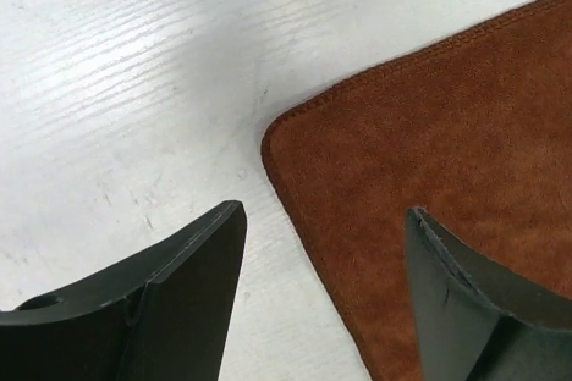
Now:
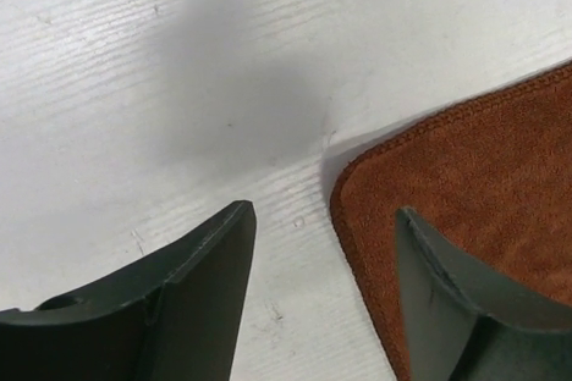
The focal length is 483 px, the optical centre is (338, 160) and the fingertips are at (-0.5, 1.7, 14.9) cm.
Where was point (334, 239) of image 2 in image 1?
[271, 190]
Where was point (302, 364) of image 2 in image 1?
[257, 306]
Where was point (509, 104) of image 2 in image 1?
[416, 66]
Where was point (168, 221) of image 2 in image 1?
[129, 174]
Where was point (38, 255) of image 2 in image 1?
[22, 203]
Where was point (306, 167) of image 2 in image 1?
[242, 126]
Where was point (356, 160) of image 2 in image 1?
[280, 118]
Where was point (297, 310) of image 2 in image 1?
[246, 254]
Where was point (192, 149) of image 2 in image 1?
[145, 111]
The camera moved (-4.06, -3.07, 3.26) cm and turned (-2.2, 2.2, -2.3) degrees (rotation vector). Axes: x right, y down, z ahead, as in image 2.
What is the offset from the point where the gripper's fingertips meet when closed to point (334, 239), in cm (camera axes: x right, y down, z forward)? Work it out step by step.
Same point in image 1: (271, 190)
Lens distortion: small
Corrected for the turn = (271, 190) rotated by (2.2, -2.2, 2.3) degrees = (251, 168)
Disparity in x = 251 - 334 = -83 px
Pixels from centre = 251 - 338 = -87 px
Depth = (focal length * move right - pixels from centre * move ahead) / disparity = (483 * (-4.06) - (-87) * 3.26) / (-83) = (-1960.98 - (-283.62)) / (-83) = -1677.36 / (-83) = 20.2 cm
Right of the camera = (x - centre x) * depth / focal length = (334 - 338) * 20.2 / 483 = -0.2 cm
Down from the camera = (y - centre y) * depth / focal length = (239 - 160) * 20.2 / 483 = 3.3 cm
Offset = (right, down, depth) - fingertips = (-0.2, 3.3, 20.2) - (-0.5, 1.7, 14.9) = (0.3, 1.6, 5.3) cm
If I closed now, would that point be between the fingertips? no
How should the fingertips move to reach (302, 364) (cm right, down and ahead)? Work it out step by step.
Same point in image 1: (257, 306)
Lens distortion: small
Corrected for the turn = (257, 306) rotated by (2.2, -2.2, 2.3) degrees = (233, 283)
Disparity in y = 283 - 364 = -81 px
Pixels from centre = 283 - 160 = 123 px
Depth = (focal length * move down - pixels from centre * move ahead) / disparity = (483 * (-3.07) - 123 * 3.26) / (-81) = (-1482.81 - 400.98) / (-81) = -1883.79 / (-81) = 23.3 cm
Right of the camera = (x - centre x) * depth / focal length = (302 - 338) * 23.3 / 483 = -1.7 cm
Down from the camera = (y - centre y) * depth / focal length = (364 - 160) * 23.3 / 483 = 9.8 cm
Offset = (right, down, depth) - fingertips = (-1.7, 9.8, 23.3) - (-0.5, 1.7, 14.9) = (-1.2, 8.1, 8.4) cm
If I closed now, would that point be between the fingertips? no
